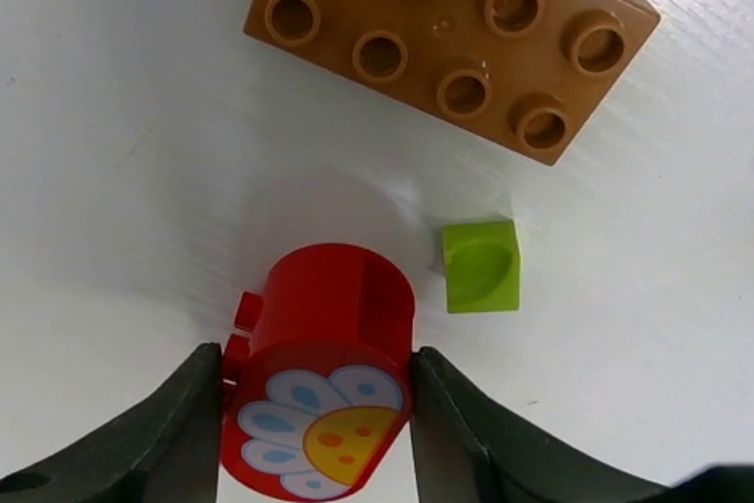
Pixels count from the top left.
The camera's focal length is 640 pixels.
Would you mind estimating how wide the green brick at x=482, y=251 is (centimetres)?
I'd say 1.6 cm.
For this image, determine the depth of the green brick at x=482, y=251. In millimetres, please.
Looks like 138 mm.
